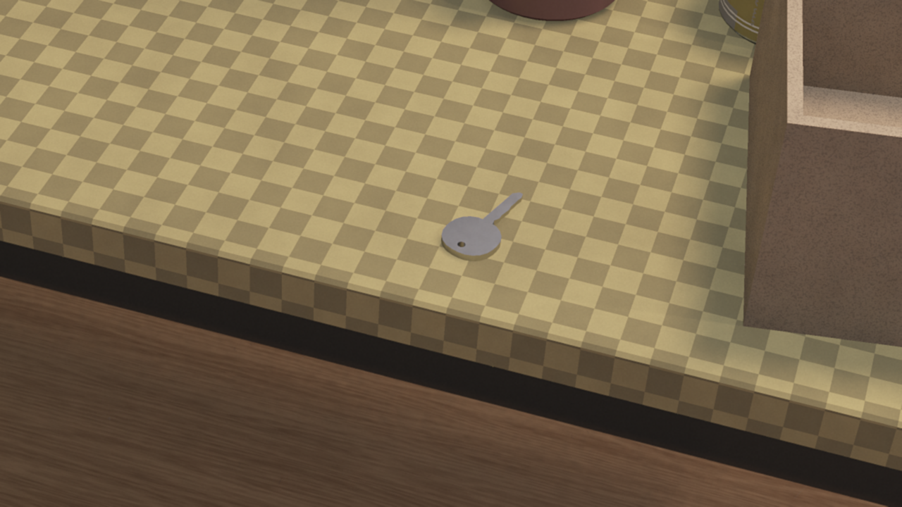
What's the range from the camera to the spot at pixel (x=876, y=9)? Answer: 1.037 m.
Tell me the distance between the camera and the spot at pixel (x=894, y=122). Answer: 1.054 m.
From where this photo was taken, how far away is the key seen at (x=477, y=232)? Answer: 0.966 m.
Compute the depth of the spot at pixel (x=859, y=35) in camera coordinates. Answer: 1.049 m.
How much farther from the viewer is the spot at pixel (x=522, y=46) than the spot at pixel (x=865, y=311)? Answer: 0.173 m.
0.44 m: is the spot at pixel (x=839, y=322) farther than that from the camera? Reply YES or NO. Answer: YES.
